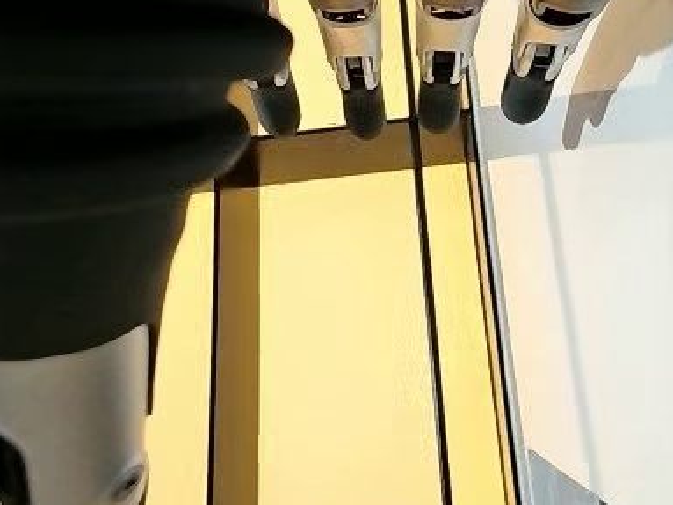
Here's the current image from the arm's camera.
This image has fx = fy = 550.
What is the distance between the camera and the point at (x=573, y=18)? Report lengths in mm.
116 mm
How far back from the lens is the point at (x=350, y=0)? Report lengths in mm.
127 mm
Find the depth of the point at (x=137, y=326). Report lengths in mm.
71 mm
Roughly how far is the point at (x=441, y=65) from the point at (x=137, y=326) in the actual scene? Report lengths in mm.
119 mm
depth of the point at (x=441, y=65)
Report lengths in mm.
158 mm
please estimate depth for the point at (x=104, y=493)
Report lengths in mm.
80 mm
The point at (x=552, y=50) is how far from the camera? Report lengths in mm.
129 mm
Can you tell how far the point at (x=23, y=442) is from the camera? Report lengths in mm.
71 mm
